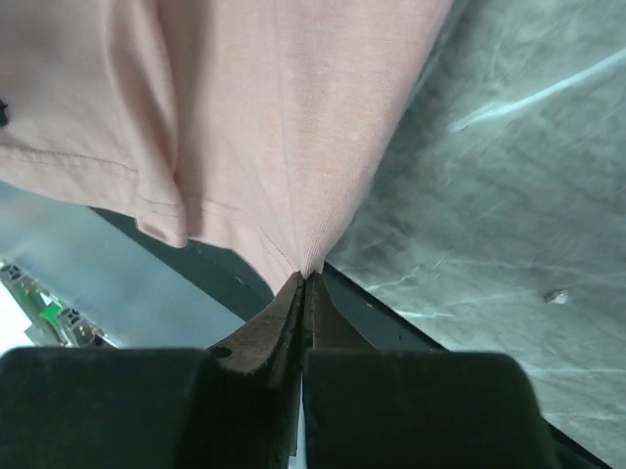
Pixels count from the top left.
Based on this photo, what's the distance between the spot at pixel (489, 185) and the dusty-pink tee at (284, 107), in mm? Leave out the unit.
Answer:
79
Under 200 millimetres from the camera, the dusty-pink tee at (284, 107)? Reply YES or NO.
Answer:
YES.
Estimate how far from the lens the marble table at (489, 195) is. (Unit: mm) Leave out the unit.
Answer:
137
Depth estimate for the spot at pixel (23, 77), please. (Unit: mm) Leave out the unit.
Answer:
177
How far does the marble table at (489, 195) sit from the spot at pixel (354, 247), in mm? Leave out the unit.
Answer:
72
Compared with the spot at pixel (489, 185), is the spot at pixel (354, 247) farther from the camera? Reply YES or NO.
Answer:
YES.
